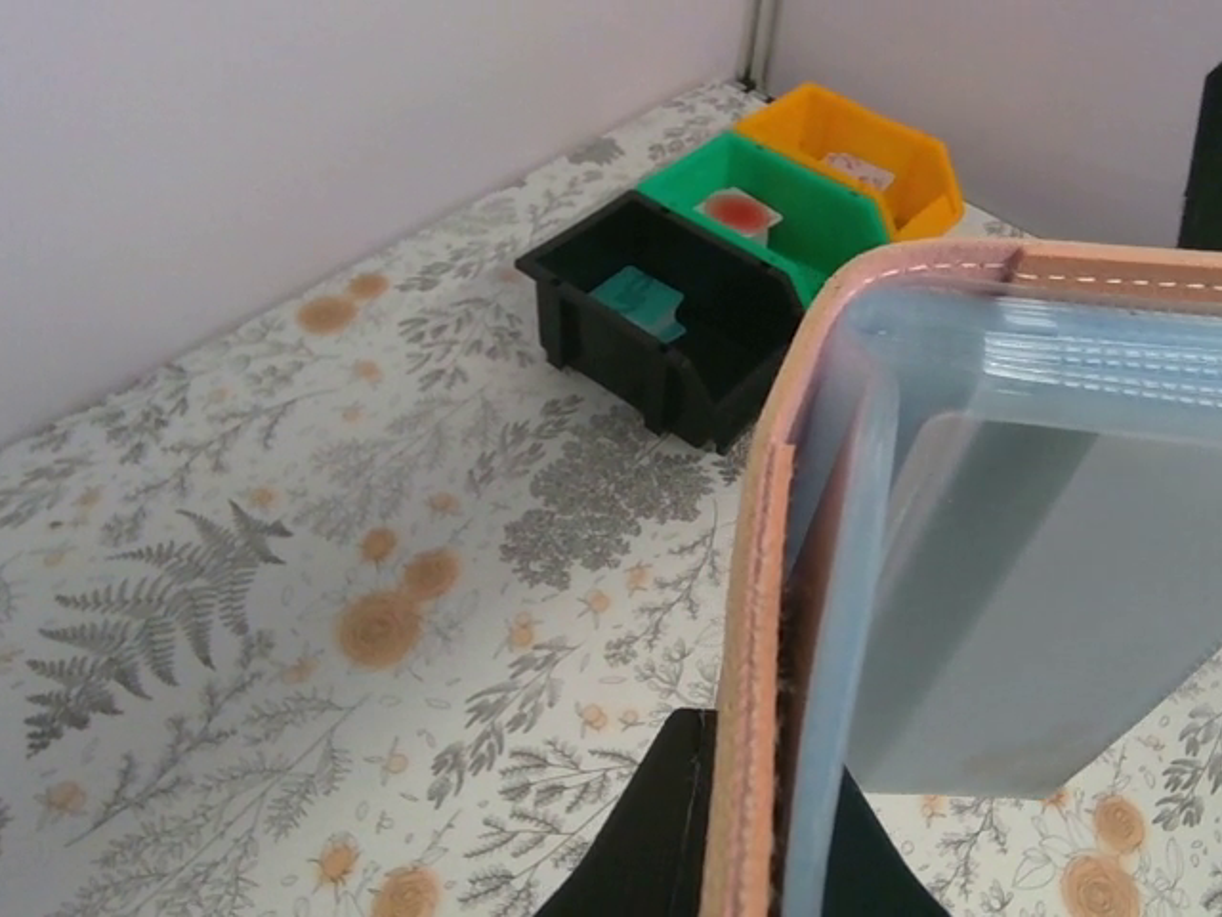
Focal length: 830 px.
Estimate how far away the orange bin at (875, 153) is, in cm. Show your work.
Actual size ≈ 18.5 cm
Edge pixels: (783, 97), (957, 218)
Size in pixels = √((957 − 783)² + (218 − 97)²) = 212 px
Distance from the camera = focal length × actual size / size in pixels = 830 × 18.5 / 212 = 72.4 cm
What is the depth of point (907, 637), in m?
0.110
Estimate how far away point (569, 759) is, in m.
0.423
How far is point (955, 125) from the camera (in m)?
0.834
